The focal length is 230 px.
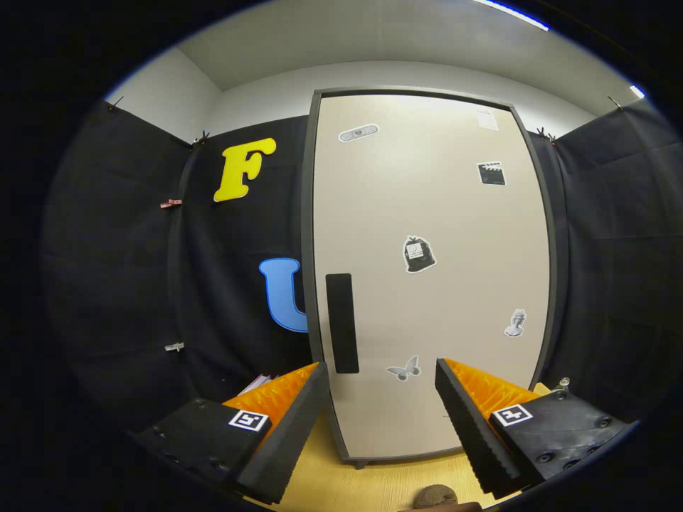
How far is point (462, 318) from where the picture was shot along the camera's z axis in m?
0.26

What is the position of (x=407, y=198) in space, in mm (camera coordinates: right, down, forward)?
(82, -86, 281)

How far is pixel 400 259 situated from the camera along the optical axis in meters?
0.28

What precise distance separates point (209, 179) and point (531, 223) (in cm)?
112.4

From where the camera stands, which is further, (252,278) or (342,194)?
(252,278)

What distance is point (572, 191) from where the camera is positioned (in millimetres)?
621

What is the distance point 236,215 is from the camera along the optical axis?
0.84 metres

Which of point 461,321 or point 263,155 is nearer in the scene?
point 461,321

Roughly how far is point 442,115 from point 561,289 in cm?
102.3

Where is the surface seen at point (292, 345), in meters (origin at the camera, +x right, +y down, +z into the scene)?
(-0.192, 0.376, 0.796)

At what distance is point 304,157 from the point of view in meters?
0.30

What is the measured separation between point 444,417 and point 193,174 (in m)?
1.32

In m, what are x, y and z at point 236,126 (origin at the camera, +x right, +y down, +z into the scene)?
(-0.603, -0.794, 0.976)

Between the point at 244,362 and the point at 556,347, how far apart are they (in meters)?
1.42

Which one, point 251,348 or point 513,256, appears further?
point 251,348

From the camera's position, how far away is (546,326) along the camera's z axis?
240 millimetres

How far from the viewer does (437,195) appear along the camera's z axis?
276mm

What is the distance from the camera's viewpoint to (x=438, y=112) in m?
0.29

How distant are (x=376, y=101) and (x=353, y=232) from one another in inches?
10.47

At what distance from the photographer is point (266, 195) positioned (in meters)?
0.83

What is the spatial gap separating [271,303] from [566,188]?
140.5cm
